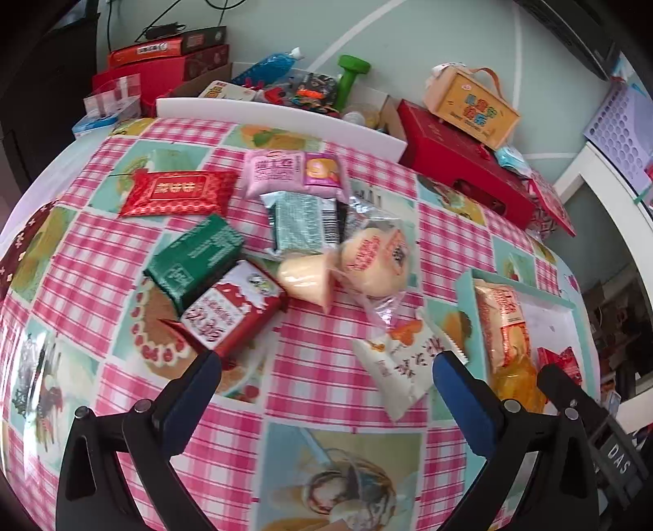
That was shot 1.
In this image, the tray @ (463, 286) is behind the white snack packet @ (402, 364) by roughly 6 centimetres.
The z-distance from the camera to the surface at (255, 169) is 21 centimetres.
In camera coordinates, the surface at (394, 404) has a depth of 15 centimetres.
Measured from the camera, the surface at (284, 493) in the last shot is 12 centimetres away.
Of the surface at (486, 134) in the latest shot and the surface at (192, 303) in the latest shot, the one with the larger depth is the surface at (486, 134) in the latest shot.
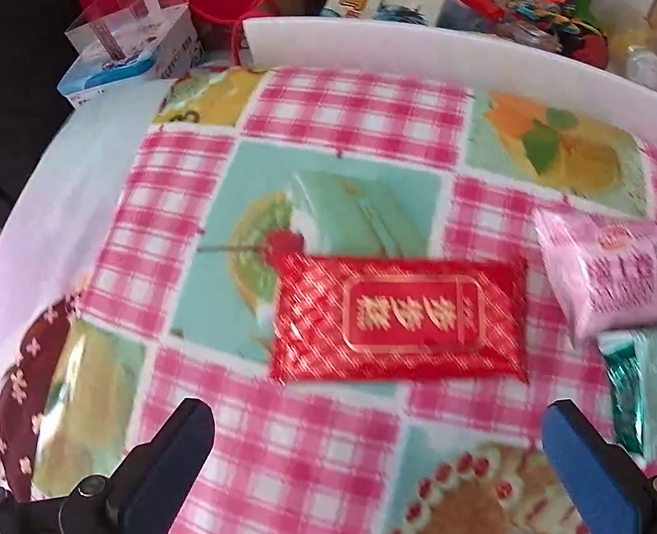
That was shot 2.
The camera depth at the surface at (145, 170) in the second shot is 22 centimetres.
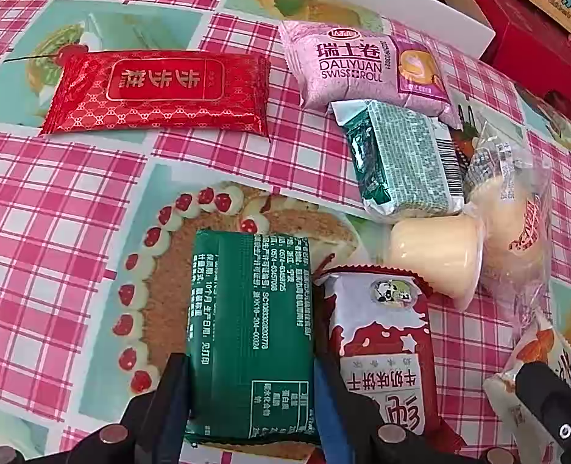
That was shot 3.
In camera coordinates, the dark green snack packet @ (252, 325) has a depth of 11 centimetres.
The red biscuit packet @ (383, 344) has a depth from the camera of 13 centimetres.
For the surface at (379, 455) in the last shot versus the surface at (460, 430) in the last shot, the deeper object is the surface at (460, 430) in the last shot.
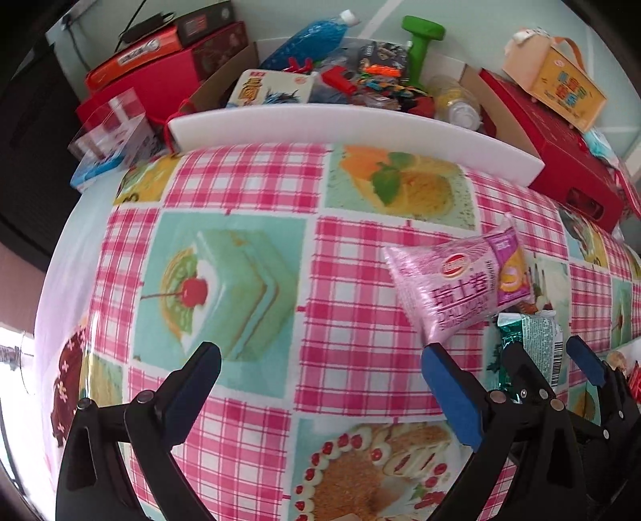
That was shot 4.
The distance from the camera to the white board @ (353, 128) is 19 centimetres.
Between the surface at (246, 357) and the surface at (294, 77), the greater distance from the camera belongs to the surface at (294, 77).
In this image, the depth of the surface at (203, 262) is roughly 16 centimetres.
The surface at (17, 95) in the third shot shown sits 16 centimetres from the camera.
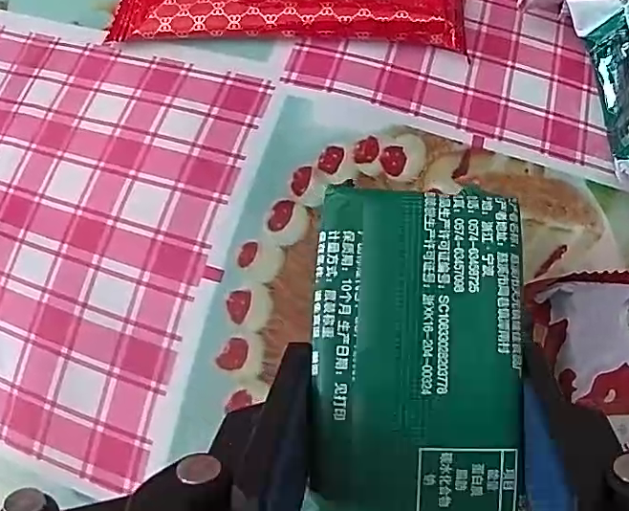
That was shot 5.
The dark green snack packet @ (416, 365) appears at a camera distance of 10 centimetres.
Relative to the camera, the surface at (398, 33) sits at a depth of 17 centimetres.
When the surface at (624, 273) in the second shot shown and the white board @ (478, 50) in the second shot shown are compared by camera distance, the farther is the white board @ (478, 50) in the second shot shown.
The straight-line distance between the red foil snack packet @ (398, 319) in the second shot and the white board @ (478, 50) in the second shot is 18 centimetres.
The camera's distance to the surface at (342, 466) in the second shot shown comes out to 15 centimetres.
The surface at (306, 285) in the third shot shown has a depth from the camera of 13 centimetres.
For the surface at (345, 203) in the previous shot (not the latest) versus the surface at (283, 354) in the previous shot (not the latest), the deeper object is the surface at (345, 203) in the previous shot (not the latest).
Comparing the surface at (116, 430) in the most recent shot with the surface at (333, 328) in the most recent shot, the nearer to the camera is the surface at (333, 328) in the most recent shot.
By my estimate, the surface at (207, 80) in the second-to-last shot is 22 centimetres from the camera.
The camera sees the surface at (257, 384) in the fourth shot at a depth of 13 centimetres.
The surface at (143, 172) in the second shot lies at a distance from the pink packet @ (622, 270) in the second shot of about 27 centimetres.
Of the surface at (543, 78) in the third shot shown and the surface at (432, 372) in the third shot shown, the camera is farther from the surface at (543, 78) in the third shot shown.
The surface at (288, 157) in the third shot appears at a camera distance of 19 centimetres.
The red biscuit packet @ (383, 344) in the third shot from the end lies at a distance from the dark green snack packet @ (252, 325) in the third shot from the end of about 5 centimetres.
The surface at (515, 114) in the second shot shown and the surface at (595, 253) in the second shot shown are 11 centimetres apart.
